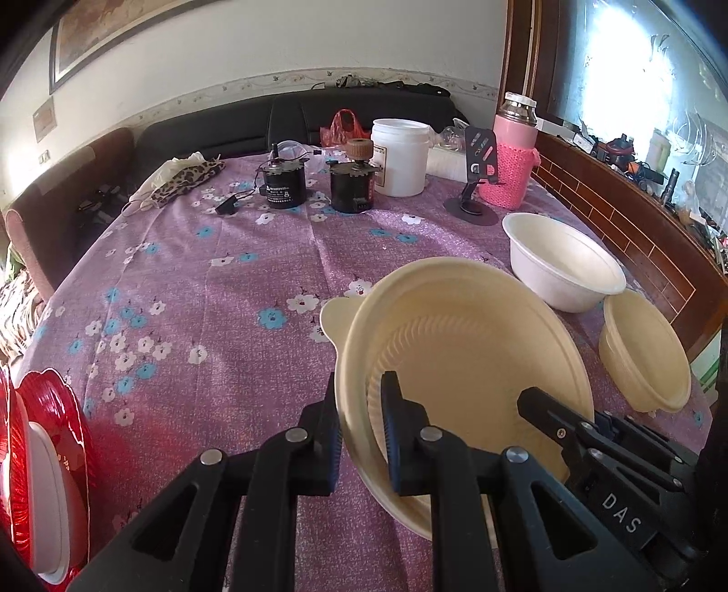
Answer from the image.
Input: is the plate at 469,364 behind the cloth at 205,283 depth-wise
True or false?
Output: False
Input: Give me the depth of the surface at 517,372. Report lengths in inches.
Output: 6.0in
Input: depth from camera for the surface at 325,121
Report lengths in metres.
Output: 1.116m
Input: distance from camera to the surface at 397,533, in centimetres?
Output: 11.6cm
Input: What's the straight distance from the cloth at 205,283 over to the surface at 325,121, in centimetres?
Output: 122.4cm
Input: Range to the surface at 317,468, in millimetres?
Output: 66mm
